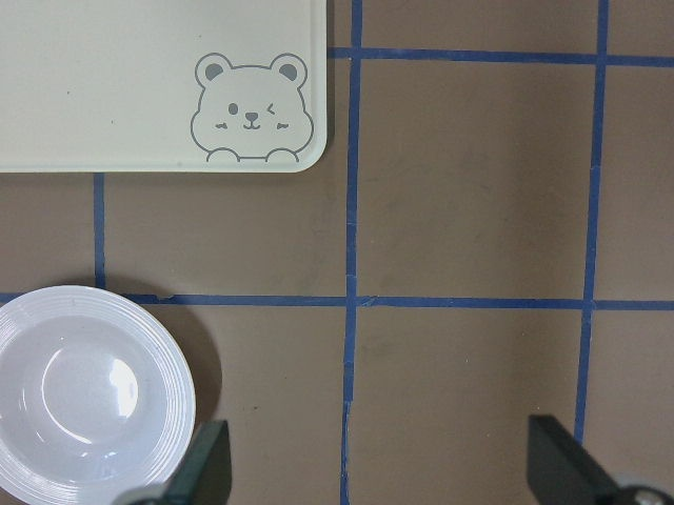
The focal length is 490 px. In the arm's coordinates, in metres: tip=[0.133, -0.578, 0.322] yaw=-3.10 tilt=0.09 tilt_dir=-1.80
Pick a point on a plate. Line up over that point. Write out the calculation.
Plate: at (97, 391)
Spot straight below the gripper: (344, 303)
Offset right in the picture ~ -0.246 m
Offset up in the picture ~ -0.082 m
Picture right, in the arm's axes = (cos(yaw), sin(yaw)) = (cos(-3.10), sin(-3.10)) = (-0.999, -0.042)
Picture up, in the arm's axes = (-sin(yaw), cos(yaw)) = (0.042, -0.999)
Move = offset right * picture right + offset up * picture up = -0.246 * (-0.999, -0.042) + (-0.082) * (0.042, -0.999) = (0.242, 0.092) m
Goal = tip + move = (0.133, -0.578) + (0.242, 0.092) = (0.375, -0.486) m
Length of the move = sqrt(0.242**2 + 0.092**2) = 0.259 m
Already lined up (within 0.02 m)? 0.259 >= 0.02, so no
